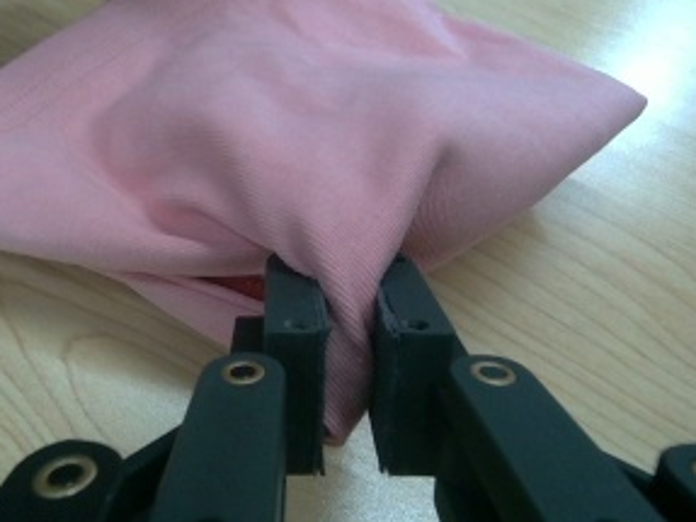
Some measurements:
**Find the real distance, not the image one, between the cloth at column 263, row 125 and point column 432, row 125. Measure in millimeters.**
35

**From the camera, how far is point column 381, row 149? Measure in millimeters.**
102

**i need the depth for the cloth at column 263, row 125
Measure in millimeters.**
110

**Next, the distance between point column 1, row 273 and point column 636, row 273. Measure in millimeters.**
189

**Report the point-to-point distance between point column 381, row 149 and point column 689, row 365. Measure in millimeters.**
117

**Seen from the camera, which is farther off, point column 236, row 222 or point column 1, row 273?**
point column 1, row 273

